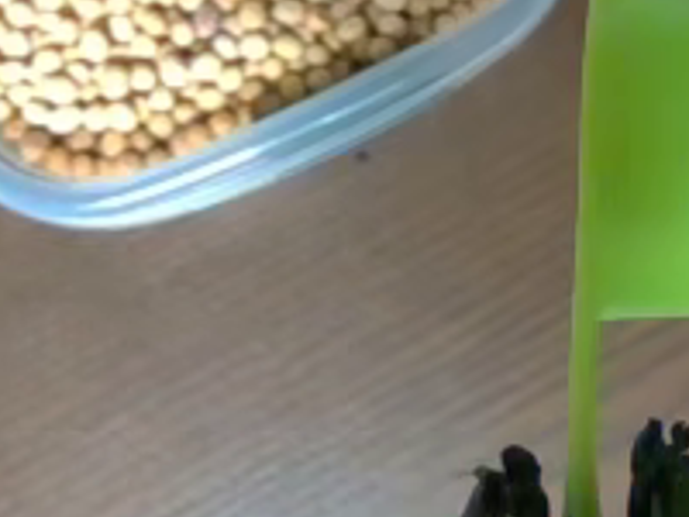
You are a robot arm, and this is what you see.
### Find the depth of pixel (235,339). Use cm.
About 32.7 cm.

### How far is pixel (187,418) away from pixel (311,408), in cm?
3.4 cm or so.

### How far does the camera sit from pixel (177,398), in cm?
That's 32.8 cm.

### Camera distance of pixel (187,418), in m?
That's 0.328 m.

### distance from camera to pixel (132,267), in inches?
I'd estimate 13.0 in.

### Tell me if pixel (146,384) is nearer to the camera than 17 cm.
No.

